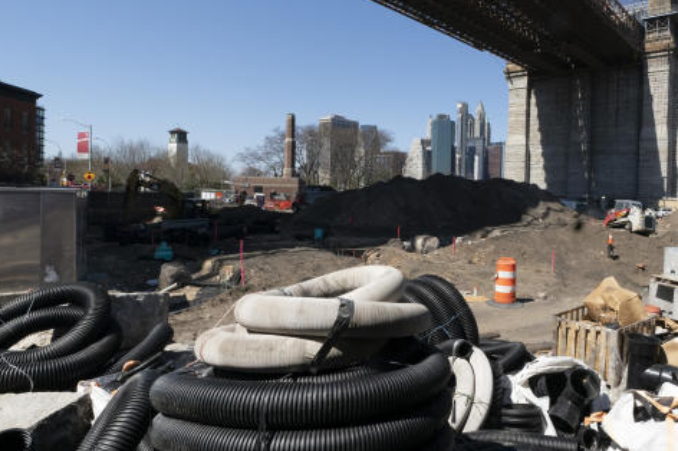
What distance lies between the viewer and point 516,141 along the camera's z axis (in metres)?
44.4

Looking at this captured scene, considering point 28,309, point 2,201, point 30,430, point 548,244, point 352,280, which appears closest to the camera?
point 352,280

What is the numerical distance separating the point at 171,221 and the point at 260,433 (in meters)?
20.8

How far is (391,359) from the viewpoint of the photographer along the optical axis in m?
3.11

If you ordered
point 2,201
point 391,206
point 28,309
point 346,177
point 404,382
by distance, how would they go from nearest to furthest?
point 404,382
point 28,309
point 2,201
point 391,206
point 346,177

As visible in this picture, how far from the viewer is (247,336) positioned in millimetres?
3060

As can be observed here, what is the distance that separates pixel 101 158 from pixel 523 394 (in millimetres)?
73898

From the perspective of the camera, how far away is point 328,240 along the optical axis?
23188mm

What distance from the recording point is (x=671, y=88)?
33.0 metres

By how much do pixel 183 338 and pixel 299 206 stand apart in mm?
30649

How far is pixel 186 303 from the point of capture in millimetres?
12357

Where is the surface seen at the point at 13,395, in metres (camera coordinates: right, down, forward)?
(-3.00, 1.63, 5.91)

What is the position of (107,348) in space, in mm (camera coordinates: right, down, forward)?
(-2394, 1329, 6422)

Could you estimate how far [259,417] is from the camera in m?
2.75

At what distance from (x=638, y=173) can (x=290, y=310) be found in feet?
132

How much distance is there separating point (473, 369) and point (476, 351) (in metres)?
0.29

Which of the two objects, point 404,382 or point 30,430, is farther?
point 30,430

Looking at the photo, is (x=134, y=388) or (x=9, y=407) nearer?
(x=134, y=388)

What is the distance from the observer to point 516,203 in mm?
29676

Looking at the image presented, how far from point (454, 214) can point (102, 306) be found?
24.2 m

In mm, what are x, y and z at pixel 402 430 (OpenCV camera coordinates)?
(371, 1072, 2726)

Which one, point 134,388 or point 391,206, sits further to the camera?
point 391,206

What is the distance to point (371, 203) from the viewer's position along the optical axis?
29.5 meters
